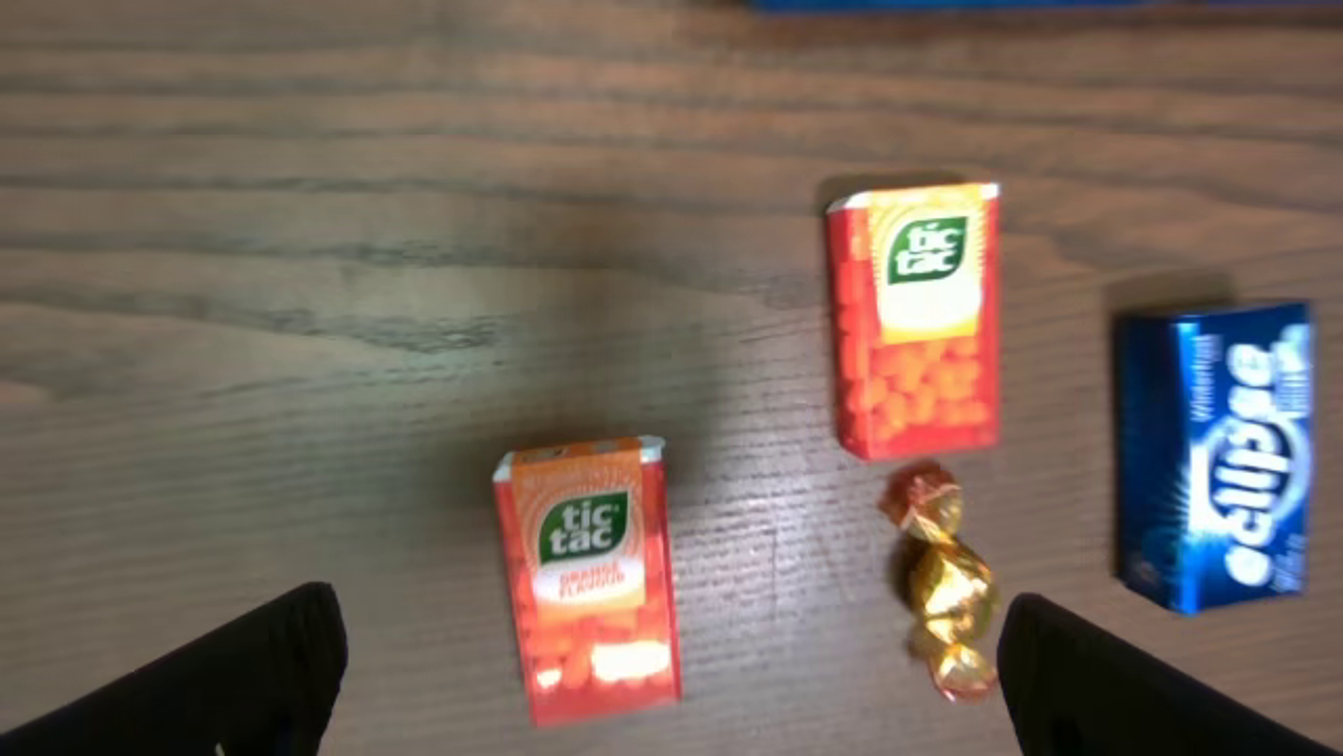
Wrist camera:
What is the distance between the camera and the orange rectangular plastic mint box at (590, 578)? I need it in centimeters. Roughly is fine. 16 centimeters
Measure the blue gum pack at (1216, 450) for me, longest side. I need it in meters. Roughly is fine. 0.08 meters
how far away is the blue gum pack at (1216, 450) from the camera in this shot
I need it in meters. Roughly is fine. 0.17 meters
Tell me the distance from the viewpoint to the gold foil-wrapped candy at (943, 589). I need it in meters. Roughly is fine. 0.17 meters
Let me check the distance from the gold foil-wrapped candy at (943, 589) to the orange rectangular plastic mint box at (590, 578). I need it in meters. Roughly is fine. 0.09 meters
